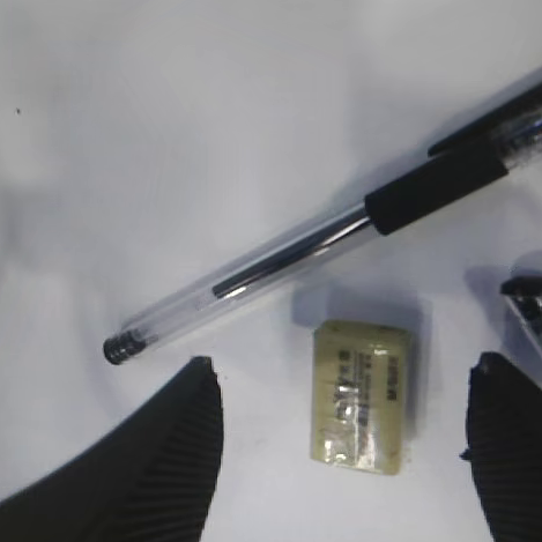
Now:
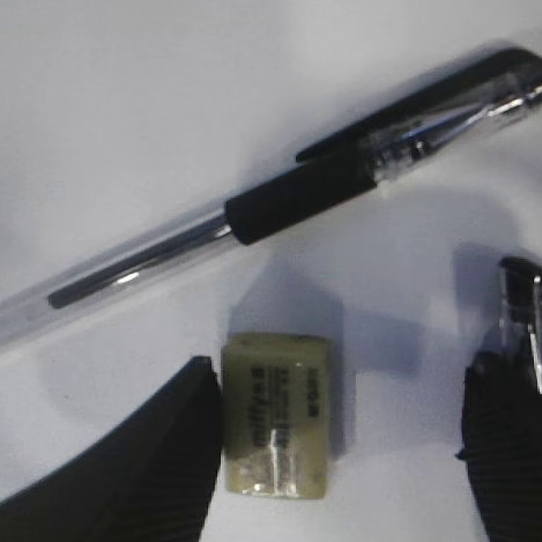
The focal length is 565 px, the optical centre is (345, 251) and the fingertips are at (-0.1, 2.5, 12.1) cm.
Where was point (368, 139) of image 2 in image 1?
[499, 129]
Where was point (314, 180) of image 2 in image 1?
[448, 171]
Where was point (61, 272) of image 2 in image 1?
[223, 265]
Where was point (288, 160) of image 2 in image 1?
[419, 156]
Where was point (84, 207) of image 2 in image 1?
[244, 207]
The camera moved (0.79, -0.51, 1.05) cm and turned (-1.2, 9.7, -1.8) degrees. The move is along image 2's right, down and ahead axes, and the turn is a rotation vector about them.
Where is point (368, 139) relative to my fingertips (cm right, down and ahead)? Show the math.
In image 1: (499, 129)
Lens distortion: small
Without the rotation = (499, 129) rotated by (1.2, -9.7, 1.8) degrees = (404, 124)
Shift in x = 404 - 368 = 36 px
Pixels from centre = 404 - 345 = 59 px
Depth = (focal length * move right - pixels from centre * move ahead) / shift = (565 * 0.79 - 59 * 1.05) / 36 = (446.35 - 61.95) / 36 = 384.4 / 36 = 10.7 cm
Right of the camera = (x - centre x) * depth / focal length = (368 - 345) * 10.7 / 565 = 0.4 cm
Down from the camera = (y - centre y) * depth / focal length = (139 - 251) * 10.7 / 565 = -2.1 cm
From the fingertips = (right, down, depth) - fingertips = (0.4, -2.1, 10.7) - (-0.1, 2.5, 12.1) = (0.5, -4.6, -1.4) cm
Between the fingers? no
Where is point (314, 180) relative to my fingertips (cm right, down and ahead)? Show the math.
In image 1: (448, 171)
Lens distortion: small
Without the rotation = (448, 171) rotated by (1.2, -9.7, 1.8) degrees = (354, 162)
Shift in x = 354 - 314 = 40 px
Pixels from centre = 354 - 345 = 9 px
Depth = (focal length * move right - pixels from centre * move ahead) / shift = (565 * 0.79 - 9 * 1.05) / 40 = (446.35 - 9.45) / 40 = 436.9 / 40 = 10.9 cm
Right of the camera = (x - centre x) * depth / focal length = (314 - 345) * 10.9 / 565 = -0.6 cm
Down from the camera = (y - centre y) * depth / focal length = (180 - 251) * 10.9 / 565 = -1.4 cm
From the fingertips = (right, down, depth) - fingertips = (-0.6, -1.4, 10.9) - (-0.1, 2.5, 12.1) = (-0.5, -3.9, -1.2) cm
Between the fingers? no
